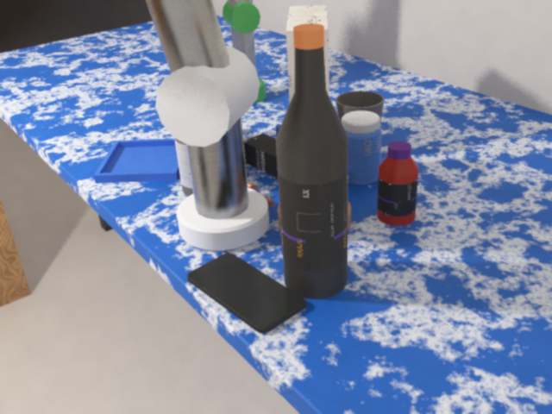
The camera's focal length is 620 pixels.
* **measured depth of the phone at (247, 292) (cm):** 71.7
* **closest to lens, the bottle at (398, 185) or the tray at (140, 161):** bottle
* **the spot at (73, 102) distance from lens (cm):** 133.2
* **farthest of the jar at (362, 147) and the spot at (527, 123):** spot at (527, 123)
